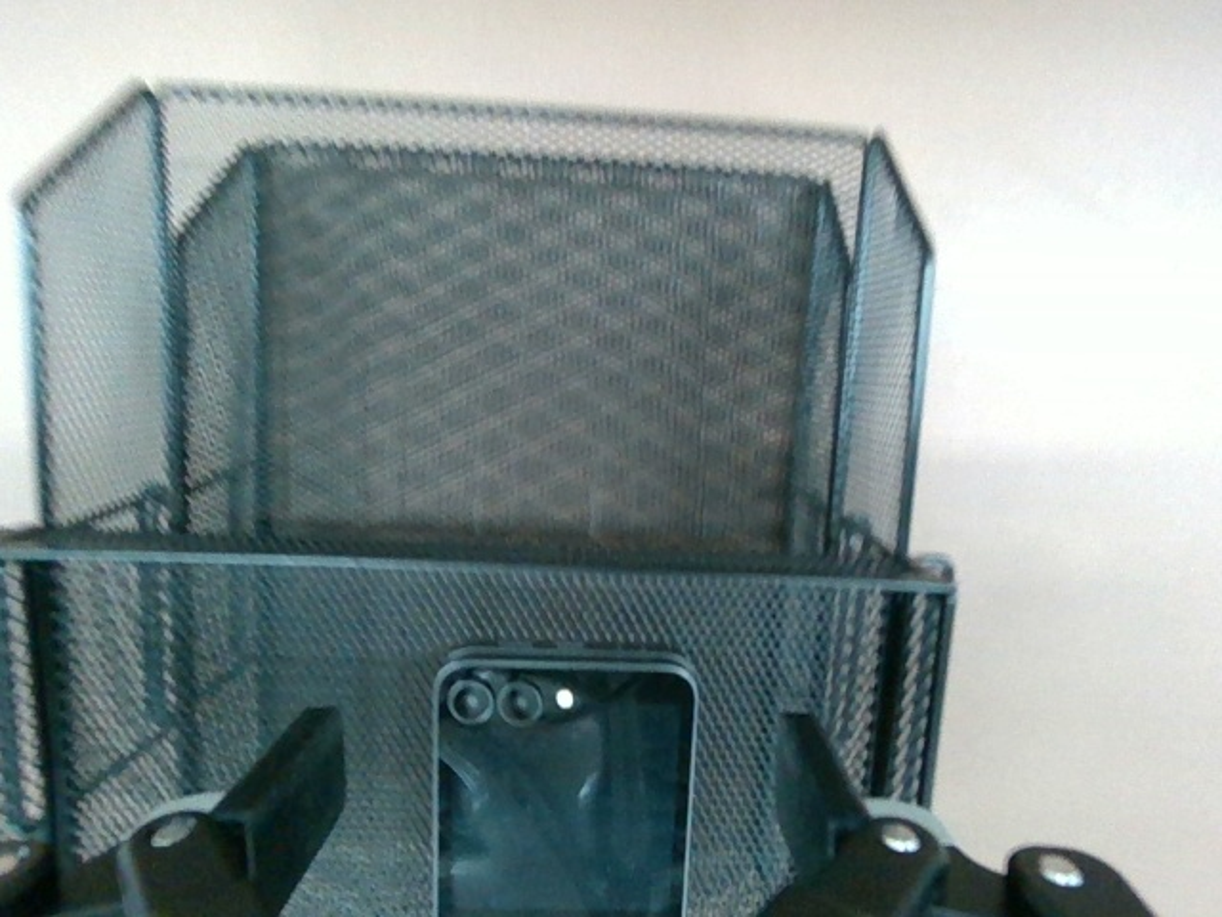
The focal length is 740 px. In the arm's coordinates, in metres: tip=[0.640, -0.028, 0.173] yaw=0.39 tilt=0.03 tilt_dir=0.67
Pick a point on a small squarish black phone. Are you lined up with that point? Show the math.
Small squarish black phone: at (566, 746)
Spot straight below the gripper: (570, 668)
Offset right in the image ~ -0.002 m
Offset up in the image ~ -0.022 m
Image right, in the arm's axes = (cos(yaw), sin(yaw)) = (cos(0.39), sin(0.39)) = (0.925, 0.380)
Image up, in the arm's axes = (-sin(yaw), cos(yaw)) = (-0.380, 0.925)
Move = offset right * image right + offset up * image up = -0.002 * (0.925, 0.380) + (-0.022) * (-0.380, 0.925) = (0.007, -0.021) m
New position = tip + move = (0.640, -0.028) + (0.007, -0.021) = (0.647, -0.049) m
Distance to move = sqrt(0.007**2 + (-0.021)**2) = 0.022 m
Lined up (within 0.02 m)? 0.022 >= 0.02, so no
